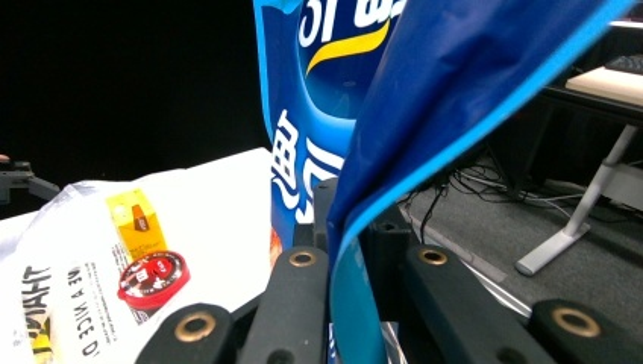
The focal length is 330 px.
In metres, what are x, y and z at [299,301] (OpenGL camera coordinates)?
(-0.004, -0.021, -0.059)

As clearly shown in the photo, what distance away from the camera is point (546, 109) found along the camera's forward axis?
1.358 meters

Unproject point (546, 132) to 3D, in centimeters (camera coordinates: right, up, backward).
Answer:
(97.7, 21.4, -141.7)

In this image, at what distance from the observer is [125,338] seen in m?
0.351

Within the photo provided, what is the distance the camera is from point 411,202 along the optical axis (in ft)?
5.599

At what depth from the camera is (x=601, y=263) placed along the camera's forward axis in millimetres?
1352

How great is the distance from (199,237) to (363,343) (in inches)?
17.99

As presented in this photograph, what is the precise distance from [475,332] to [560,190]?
206.8 cm

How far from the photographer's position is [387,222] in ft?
0.262

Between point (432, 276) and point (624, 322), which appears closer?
point (432, 276)

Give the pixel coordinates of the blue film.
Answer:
[457, 99]

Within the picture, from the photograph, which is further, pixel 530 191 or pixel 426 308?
pixel 530 191

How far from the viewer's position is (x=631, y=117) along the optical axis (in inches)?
29.72

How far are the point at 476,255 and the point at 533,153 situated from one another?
528 millimetres

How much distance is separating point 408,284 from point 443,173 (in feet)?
5.946

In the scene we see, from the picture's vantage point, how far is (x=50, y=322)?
1.173 ft

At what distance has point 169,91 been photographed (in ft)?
2.888

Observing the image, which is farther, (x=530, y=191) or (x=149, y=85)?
(x=530, y=191)
